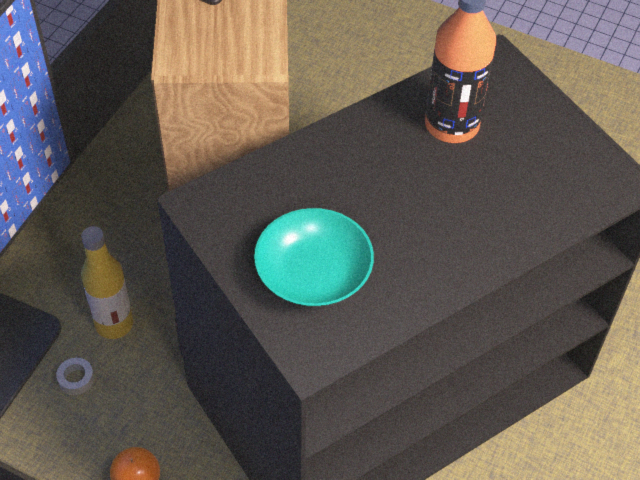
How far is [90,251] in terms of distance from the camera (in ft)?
5.25

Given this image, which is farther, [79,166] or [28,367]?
[79,166]

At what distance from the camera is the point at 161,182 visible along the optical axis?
1.94 m

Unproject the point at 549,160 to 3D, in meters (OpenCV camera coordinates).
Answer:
(0.280, -0.097, 1.392)

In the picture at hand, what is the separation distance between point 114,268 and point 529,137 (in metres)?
0.63

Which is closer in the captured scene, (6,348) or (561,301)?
(561,301)

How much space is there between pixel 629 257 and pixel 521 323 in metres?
0.18

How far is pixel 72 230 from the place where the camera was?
1.88 metres

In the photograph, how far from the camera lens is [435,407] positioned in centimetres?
152.5

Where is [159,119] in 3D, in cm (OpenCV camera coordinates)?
(-20.2, -15.2, 143.4)

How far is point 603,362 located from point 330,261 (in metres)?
0.64

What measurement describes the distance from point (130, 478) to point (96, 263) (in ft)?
1.00

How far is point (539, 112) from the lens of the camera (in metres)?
1.44

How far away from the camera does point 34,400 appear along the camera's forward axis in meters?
1.70

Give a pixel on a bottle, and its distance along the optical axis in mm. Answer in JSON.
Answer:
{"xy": [105, 287], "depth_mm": 1648}

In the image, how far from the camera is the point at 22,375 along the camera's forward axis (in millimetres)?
1709

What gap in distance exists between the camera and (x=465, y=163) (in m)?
1.39

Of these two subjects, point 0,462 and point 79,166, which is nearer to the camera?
point 0,462
